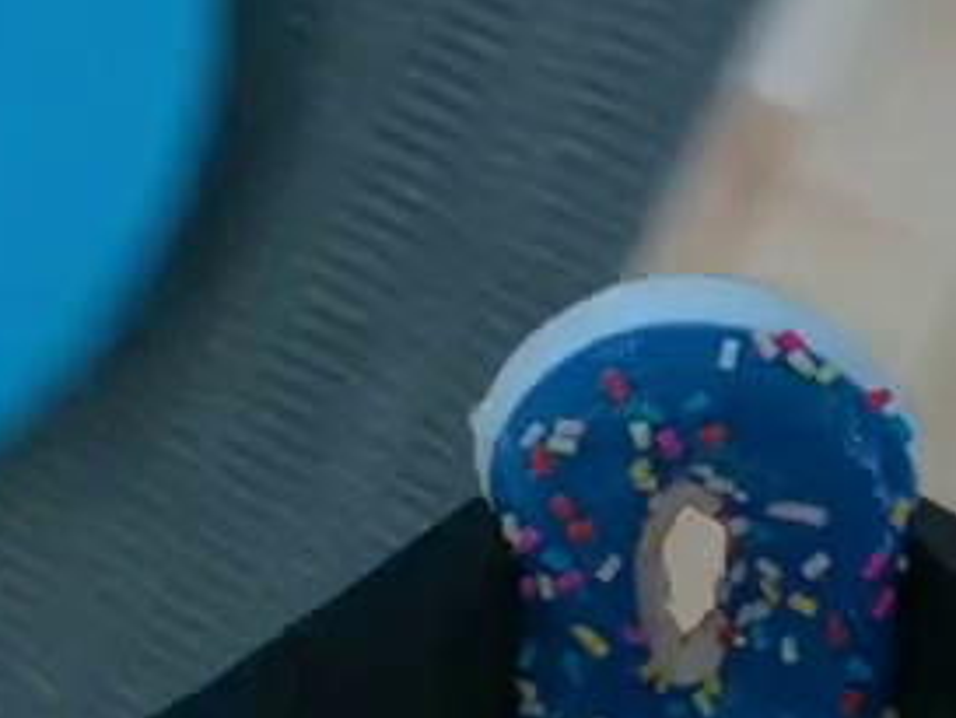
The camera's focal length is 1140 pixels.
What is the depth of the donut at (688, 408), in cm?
9.5
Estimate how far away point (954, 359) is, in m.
0.22
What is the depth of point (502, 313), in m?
0.22
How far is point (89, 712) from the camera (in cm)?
23.0
